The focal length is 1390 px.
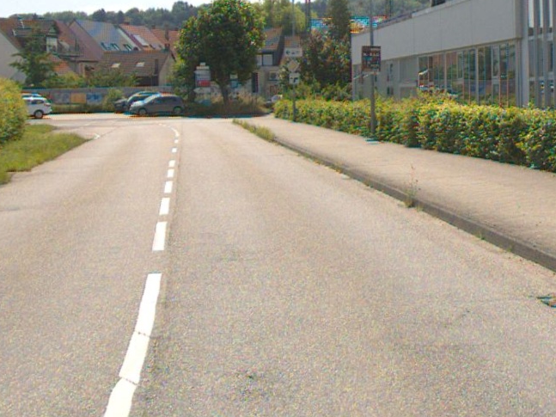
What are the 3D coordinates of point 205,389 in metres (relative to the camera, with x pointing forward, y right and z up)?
(7.52, -0.37, -0.90)

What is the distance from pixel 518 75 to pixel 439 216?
20.0 metres

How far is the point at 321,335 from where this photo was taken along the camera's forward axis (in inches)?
357

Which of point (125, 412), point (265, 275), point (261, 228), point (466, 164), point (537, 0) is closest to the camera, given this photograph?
point (125, 412)

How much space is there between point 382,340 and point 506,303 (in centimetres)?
189

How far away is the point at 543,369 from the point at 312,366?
133 cm

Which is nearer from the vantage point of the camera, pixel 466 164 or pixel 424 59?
pixel 466 164

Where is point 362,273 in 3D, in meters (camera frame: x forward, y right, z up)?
(12.15, 0.74, -0.55)

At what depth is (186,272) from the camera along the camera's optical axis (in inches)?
488

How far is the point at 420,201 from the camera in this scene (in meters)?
19.4

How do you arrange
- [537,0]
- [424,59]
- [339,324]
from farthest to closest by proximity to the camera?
[424,59] > [537,0] > [339,324]

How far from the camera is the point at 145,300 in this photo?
10.8 meters

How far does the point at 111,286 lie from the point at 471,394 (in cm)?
506

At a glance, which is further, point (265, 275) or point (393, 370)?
point (265, 275)

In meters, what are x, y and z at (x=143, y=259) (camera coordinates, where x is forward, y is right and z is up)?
(13.69, -1.27, -0.45)

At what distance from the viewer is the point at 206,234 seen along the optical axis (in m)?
16.1

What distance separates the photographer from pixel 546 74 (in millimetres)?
34523

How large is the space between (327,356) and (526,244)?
5577mm

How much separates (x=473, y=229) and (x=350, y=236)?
1.43 m

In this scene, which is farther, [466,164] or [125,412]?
[466,164]

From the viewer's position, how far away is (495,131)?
90.6 ft

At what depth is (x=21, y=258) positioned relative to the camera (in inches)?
572

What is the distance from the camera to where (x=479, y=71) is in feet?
139
